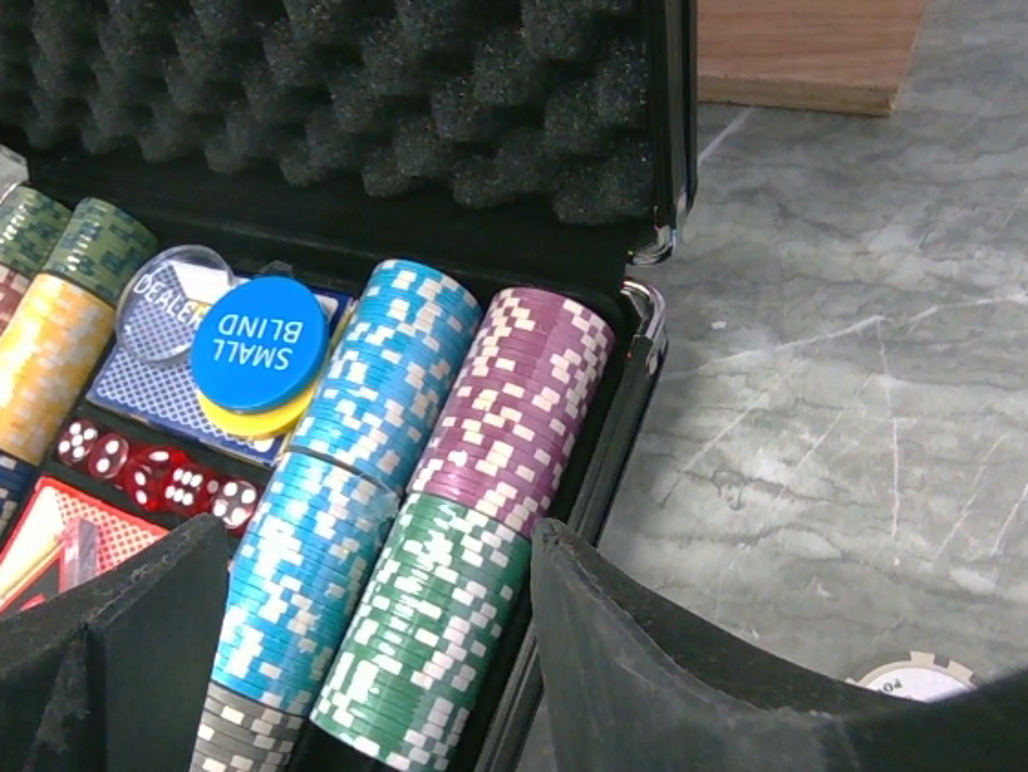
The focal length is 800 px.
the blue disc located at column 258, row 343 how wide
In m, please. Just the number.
0.049
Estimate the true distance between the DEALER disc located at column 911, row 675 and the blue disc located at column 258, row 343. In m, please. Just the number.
0.211
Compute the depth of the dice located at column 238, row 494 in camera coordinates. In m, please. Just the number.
0.261
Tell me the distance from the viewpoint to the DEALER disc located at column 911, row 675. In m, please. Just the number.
0.201
